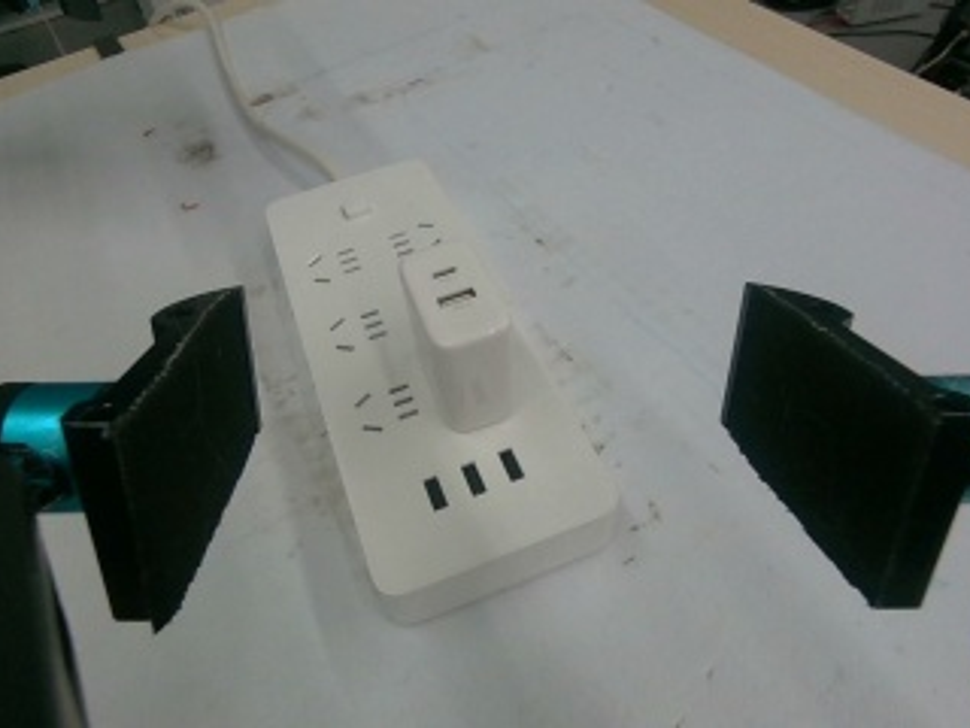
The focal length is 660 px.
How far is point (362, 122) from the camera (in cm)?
42.2
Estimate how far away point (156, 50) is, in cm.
51.8
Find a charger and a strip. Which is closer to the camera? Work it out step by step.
Charger: pixel (459, 347), depth ~ 20.3 cm
Strip: pixel (434, 395), depth ~ 23.7 cm
Depths: 20.3 < 23.7
Closer to the camera: charger
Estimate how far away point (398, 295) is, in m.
0.282
